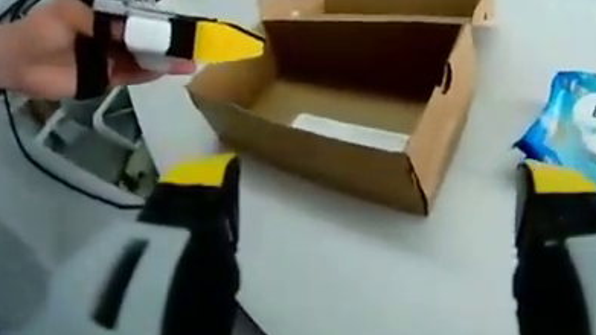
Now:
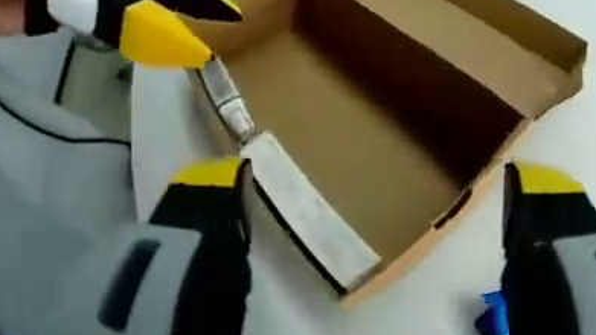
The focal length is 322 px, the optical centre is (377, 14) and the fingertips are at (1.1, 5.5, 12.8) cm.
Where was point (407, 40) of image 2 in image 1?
[368, 25]
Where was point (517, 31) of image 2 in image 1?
[442, 7]
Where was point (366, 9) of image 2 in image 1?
[333, 22]
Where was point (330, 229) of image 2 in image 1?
[367, 134]
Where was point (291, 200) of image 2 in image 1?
[333, 132]
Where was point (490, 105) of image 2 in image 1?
[437, 31]
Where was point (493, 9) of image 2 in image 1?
[419, 3]
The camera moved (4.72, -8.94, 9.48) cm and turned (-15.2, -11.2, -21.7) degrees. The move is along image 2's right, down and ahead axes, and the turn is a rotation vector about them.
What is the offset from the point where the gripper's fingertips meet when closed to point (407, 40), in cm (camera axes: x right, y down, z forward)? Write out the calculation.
Match in image 1: (368, 25)
Lens distortion: small
Corrected for the turn = (368, 25) rotated by (15.2, 11.2, 21.7) degrees = (444, -52)
Parallax in y = -52 − 40 = -92 px
Pixels from centre = -52 − 14 = -66 px
Depth = (focal length × move down − pixels from centre × move ahead) / parallax = (322 × (-8.94) − (-66) × 9.48) / (-92) = (-2878.68 − (-625.68)) / (-92) = -2253 / (-92) = 24.5 cm
Right of the camera = (x − centre x) × depth / focal length = (407 − 377) × 24.5 / 322 = 2.3 cm
Down from the camera = (y − centre y) × depth / focal length = (40 − 14) × 24.5 / 322 = 2.0 cm
From the fingertips = (right, down, depth) − fingertips = (2.3, 2.0, 24.5) − (1.1, 5.5, 12.8) = (1.2, -3.5, 11.7) cm
Is that point where the fingertips would close? no
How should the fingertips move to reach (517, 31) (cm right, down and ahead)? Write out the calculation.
Match in image 1: (442, 7)
Lens distortion: small
Corrected for the turn = (442, 7) rotated by (15.2, 11.2, 21.7) degrees = (528, -42)
Parallax in y = -42 − 31 = -73 px
Pixels from centre = -42 − 14 = -56 px
Depth = (focal length × move down − pixels from centre × move ahead) / parallax = (322 × (-8.94) − (-56) × 9.48) / (-73) = (-2878.68 − (-530.88)) / (-73) = -2347.8 / (-73) = 32.2 cm
Right of the camera ≈ 15.0 cm
Down from the camera ≈ 1.8 cm
From the fingertips = (right, down, depth) − fingertips = (15.0, 1.8, 32.2) − (1.1, 5.5, 12.8) = (13.9, -3.7, 19.4) cm
Is that point where the fingertips would close? no
